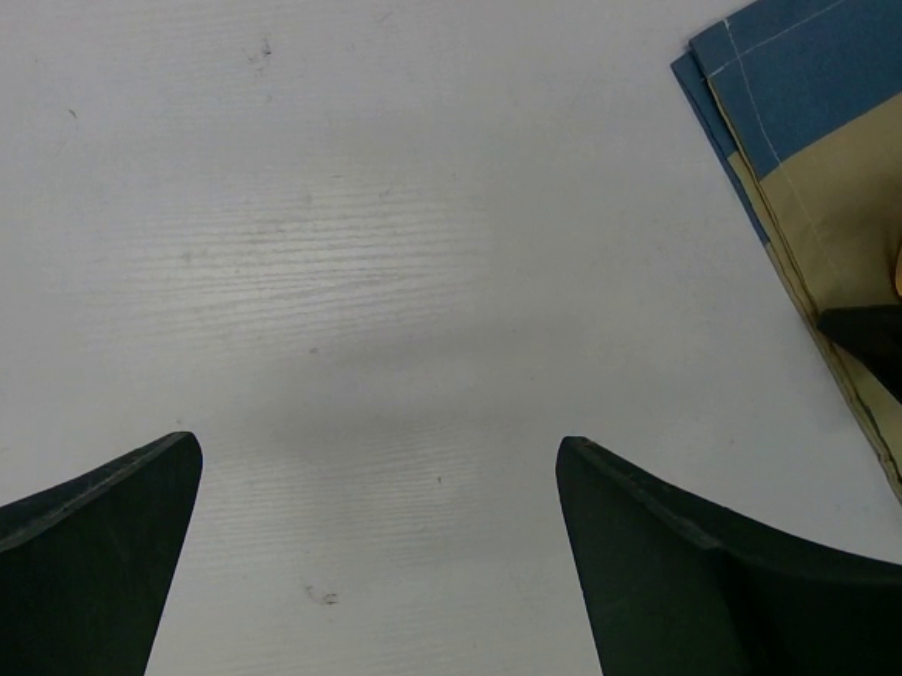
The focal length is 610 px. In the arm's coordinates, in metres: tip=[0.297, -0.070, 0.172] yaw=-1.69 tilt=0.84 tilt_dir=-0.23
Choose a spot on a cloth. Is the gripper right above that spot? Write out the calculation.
Cloth: pixel (789, 82)
Where the gripper would land: (353, 395)
Gap right in the picture ≈ 0.222 m
Gap up in the picture ≈ 0.161 m
Picture right, in the arm's axes = (cos(yaw), sin(yaw)) = (cos(-1.69), sin(-1.69)) = (-0.119, -0.993)
Picture up, in the arm's axes = (-sin(yaw), cos(yaw)) = (0.993, -0.119)
Move = gap right * picture right + gap up * picture up = 0.222 * (-0.119, -0.993) + 0.161 * (0.993, -0.119) = (0.133, -0.240) m
Target = tip + move = (0.297, -0.070) + (0.133, -0.240) = (0.430, -0.310) m
Length of the move = sqrt(0.133^2 + (-0.240)^2) = 0.274 m
Lined up (within 0.02 m)? 0.274 >= 0.02, so no
